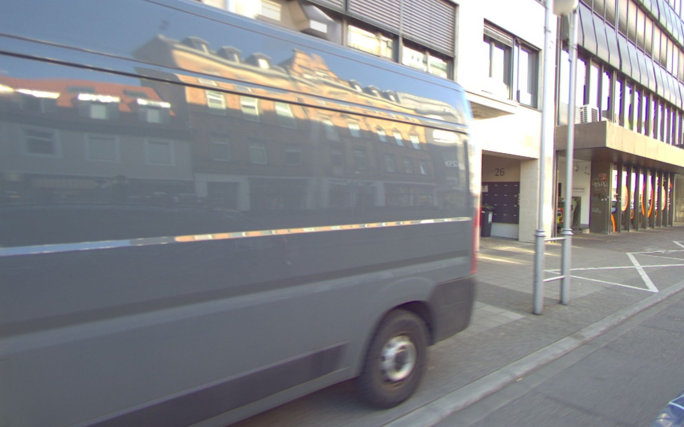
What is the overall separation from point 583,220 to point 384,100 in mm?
17680

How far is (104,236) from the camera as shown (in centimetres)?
167

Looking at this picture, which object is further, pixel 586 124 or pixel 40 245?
pixel 586 124

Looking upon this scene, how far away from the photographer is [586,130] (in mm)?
12348

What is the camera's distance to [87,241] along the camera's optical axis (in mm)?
1621

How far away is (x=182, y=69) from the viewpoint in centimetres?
187

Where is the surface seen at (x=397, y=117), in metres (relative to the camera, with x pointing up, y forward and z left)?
(0.64, 2.77, -0.38)

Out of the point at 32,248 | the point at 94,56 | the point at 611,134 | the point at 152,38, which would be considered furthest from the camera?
the point at 611,134

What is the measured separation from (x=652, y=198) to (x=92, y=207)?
2506 cm

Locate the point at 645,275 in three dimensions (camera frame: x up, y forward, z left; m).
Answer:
(-1.17, 7.93, -5.99)

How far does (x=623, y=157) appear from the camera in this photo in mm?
16185

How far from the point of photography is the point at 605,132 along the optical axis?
1194 centimetres

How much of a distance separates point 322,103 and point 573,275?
23.7ft

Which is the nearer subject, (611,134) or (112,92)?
(112,92)

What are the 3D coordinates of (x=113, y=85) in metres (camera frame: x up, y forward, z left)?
(0.51, 1.69, 0.94)

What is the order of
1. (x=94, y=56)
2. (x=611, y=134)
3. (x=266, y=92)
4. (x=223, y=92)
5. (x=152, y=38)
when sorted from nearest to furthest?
(x=94, y=56), (x=152, y=38), (x=223, y=92), (x=266, y=92), (x=611, y=134)

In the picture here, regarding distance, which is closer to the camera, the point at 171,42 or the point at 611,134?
the point at 171,42

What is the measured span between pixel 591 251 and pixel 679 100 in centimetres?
1751

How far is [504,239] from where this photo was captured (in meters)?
13.0

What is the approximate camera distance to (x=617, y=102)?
16324 millimetres

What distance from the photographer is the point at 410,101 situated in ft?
9.41

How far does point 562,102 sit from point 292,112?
13670 mm

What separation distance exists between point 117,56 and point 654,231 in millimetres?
21242
